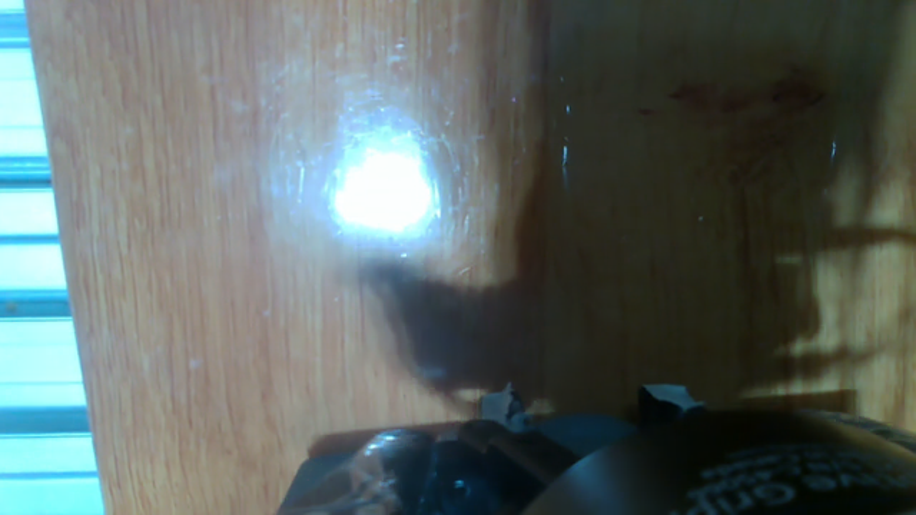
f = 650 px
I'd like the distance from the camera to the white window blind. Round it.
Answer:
24 centimetres
